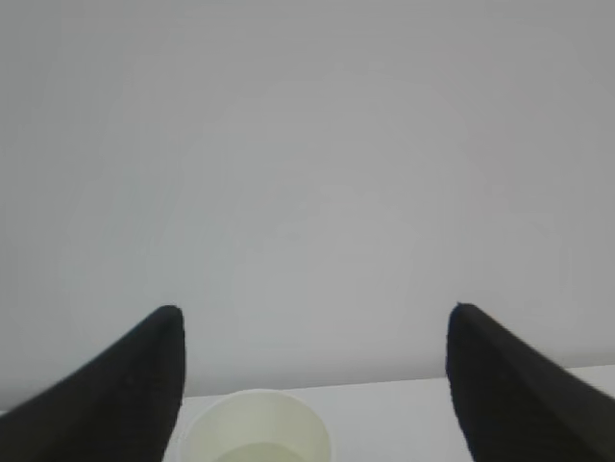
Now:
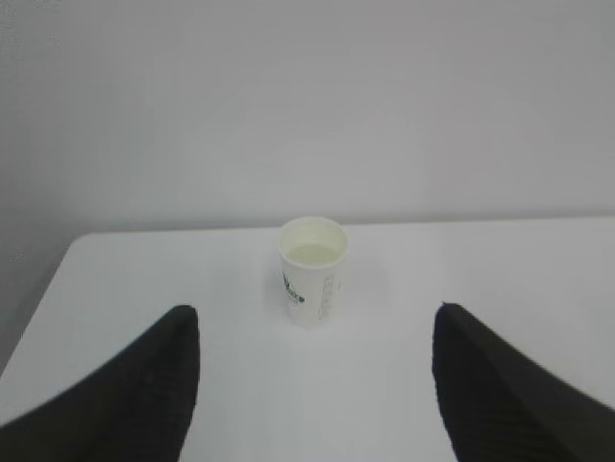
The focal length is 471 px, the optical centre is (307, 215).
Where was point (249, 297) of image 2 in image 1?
out of view
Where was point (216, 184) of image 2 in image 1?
[96, 323]
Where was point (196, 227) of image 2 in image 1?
hidden
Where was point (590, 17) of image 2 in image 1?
out of view
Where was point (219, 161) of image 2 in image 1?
[102, 282]
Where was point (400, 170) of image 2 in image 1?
[399, 295]
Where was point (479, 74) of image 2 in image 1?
[517, 145]
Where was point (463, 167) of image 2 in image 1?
[493, 290]
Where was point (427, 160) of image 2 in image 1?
[439, 278]
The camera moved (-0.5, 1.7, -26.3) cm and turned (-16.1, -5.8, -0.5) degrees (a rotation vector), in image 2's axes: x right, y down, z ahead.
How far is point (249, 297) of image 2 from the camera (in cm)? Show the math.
Match in image 1: out of view, so can't triangulate
Depth ≈ 62.3 cm
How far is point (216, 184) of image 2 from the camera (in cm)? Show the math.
Match in image 1: (96, 323)
Lens distortion: small
Corrected for the turn = (96, 323) rotated by (16.1, 5.8, 0.5) degrees = (155, 186)
Shift in x = 155 − 216 = -61 px
Pixels from centre = 155 − 307 = -152 px
Depth = (focal length × move right − pixels from centre × move ahead) ÷ shift = (471 × (-0.5) − (-152) × (-26.3)) ÷ (-61) = (-235.5 − 3997.6) ÷ (-61) = -4233.1 ÷ (-61) = 69.4 cm
